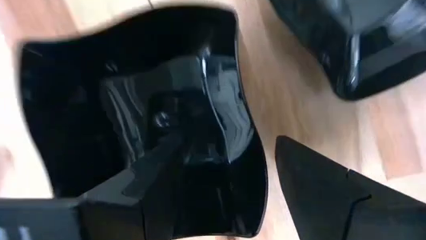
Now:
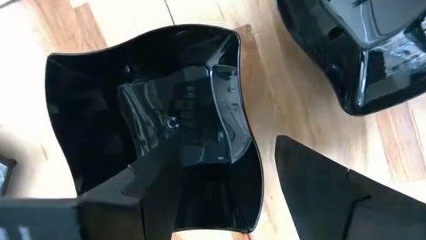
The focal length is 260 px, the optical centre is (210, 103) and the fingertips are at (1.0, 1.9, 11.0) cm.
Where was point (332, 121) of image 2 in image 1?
[322, 113]
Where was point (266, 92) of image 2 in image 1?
[252, 85]
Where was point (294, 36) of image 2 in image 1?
[283, 19]
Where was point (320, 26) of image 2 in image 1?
[309, 8]
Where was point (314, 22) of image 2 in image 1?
[303, 4]
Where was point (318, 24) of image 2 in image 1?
[306, 7]
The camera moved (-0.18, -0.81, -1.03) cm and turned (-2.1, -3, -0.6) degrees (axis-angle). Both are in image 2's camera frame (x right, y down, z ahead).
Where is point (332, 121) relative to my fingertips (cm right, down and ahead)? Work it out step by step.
Same point in image 1: (322, 113)
Lens distortion: small
With the camera's turn undone = (322, 113) rotated by (2.1, 3, 0.6) degrees = (338, 105)
Disparity in y = 105 - 121 = -16 px
Pixels from centre = 105 - 103 = 2 px
Depth = (focal length · move down - pixels from centre · move ahead) / disparity = (260 · (-0.81) - 2 · (-1.03)) / (-16) = (-210.6 - (-2.06)) / (-16) = -208.54 / (-16) = 13.0 cm
Right of the camera = (x - centre x) · depth / focal length = (332 - 210) · 13.0 / 260 = 6.1 cm
Down from the camera = (y - centre y) · depth / focal length = (121 - 103) · 13.0 / 260 = 0.9 cm
Offset = (right, down, depth) - fingertips = (6.1, 0.9, 13.0) - (1.0, 1.9, 11.0) = (5.1, -1.0, 2.0) cm
Is that point where the fingertips would close? no
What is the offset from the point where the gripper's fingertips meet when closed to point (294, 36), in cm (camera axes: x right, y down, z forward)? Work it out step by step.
Same point in image 1: (283, 19)
Lens distortion: small
With the camera's turn undone = (283, 19) rotated by (2.1, 3, 0.6) degrees = (300, 8)
Disparity in y = 8 - 36 = -28 px
Pixels from centre = 8 - 103 = -95 px
Depth = (focal length · move down - pixels from centre · move ahead) / disparity = (260 · (-0.81) - (-95) · (-1.03)) / (-28) = (-210.6 - 97.85) / (-28) = -308.45 / (-28) = 11.0 cm
Right of the camera = (x - centre x) · depth / focal length = (294 - 210) · 11.0 / 260 = 3.6 cm
Down from the camera = (y - centre y) · depth / focal length = (36 - 103) · 11.0 / 260 = -2.8 cm
Offset = (right, down, depth) - fingertips = (3.6, -2.8, 11.0) - (1.0, 1.9, 11.0) = (2.6, -4.7, 0.0) cm
Is that point where the fingertips would close? no
